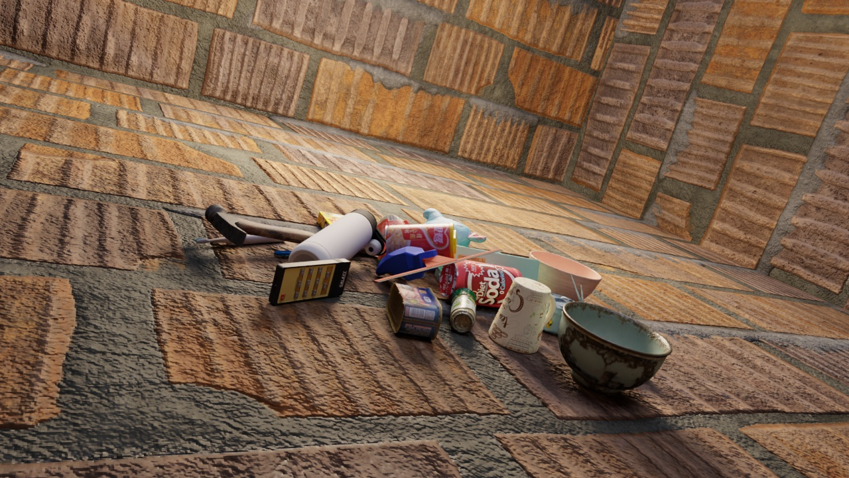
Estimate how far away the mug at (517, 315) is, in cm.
95.5
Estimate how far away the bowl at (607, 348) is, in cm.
87.6
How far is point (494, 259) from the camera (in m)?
1.11
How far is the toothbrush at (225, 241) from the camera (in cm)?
102.2
